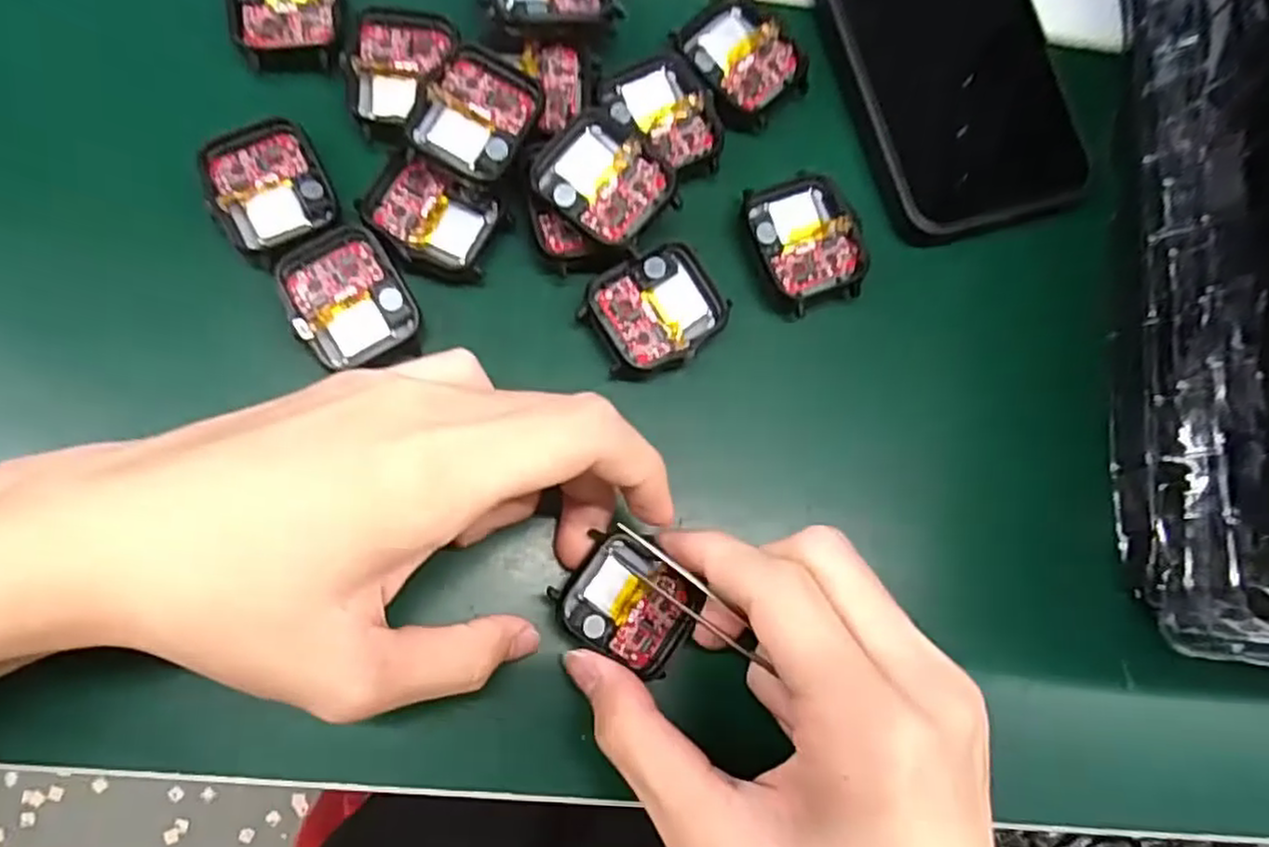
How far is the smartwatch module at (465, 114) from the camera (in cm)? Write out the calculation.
Edges: (502, 61), (444, 166)
Physical size ≈ 4.1 cm
Size in the image = √((502 - 444)² + (166 - 61)²) = 120 px
Focal length ≈ 740 px
Distance = focal length · physical size / size in the image = 740 · 4.1 / 120 = 25.3 cm
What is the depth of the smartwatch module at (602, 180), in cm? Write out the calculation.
Edges: (548, 142), (649, 226)
Physical size ≈ 4.5 cm
Size in the image = √((649 - 548)² + (226 - 142)²) = 131 px
Distance = focal length · physical size / size in the image = 740 · 4.5 / 131 = 25.4 cm
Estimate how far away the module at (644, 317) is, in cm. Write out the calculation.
Edges: (604, 345), (707, 275)
Physical size ≈ 4.3 cm
Size in the image = √((707 - 604)² + (345 - 275)²) = 125 px
Distance = focal length · physical size / size in the image = 740 · 4.3 / 125 = 25.5 cm
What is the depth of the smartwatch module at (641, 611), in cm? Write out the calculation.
Edges: (581, 563), (689, 638)
Physical size ≈ 4.2 cm
Size in the image = √((689 - 581)² + (638 - 563)²) = 131 px
Distance = focal length · physical size / size in the image = 740 · 4.2 / 131 = 23.7 cm
